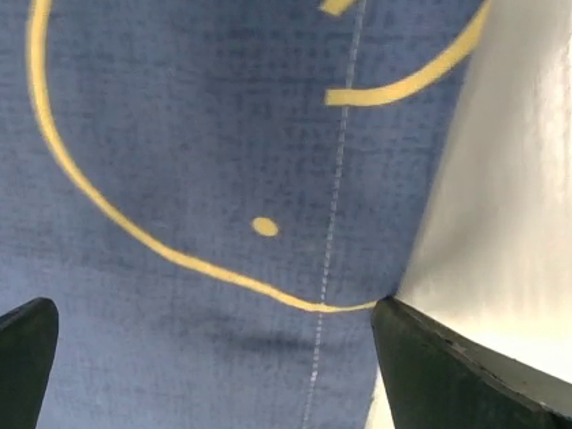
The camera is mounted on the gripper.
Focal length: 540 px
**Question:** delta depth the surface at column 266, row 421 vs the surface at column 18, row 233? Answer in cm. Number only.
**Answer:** 3.4

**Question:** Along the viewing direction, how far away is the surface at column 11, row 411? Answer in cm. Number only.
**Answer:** 10.8

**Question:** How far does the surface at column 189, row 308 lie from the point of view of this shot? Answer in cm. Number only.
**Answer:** 16.2

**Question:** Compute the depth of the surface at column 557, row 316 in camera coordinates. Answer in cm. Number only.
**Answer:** 13.8

